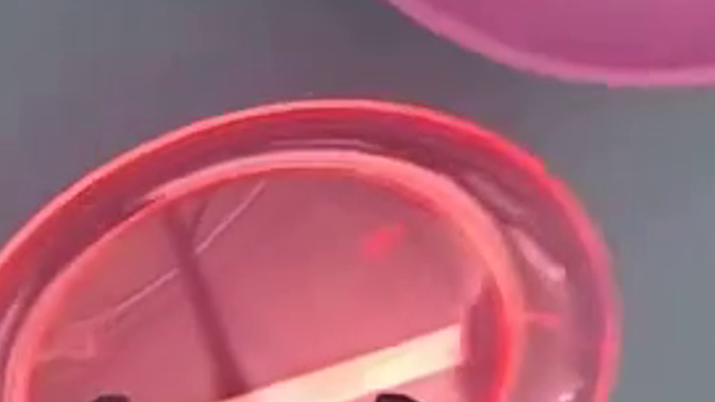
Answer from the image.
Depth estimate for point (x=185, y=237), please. Its depth is about 6.6 inches.
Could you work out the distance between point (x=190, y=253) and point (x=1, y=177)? The distance is about 1.6 inches.
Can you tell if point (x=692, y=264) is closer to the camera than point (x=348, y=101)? no
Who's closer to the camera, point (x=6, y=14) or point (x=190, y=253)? It's point (x=6, y=14).
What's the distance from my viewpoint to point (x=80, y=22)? It's about 5.7 inches away.
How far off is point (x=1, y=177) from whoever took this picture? Maybe 5.9 inches.
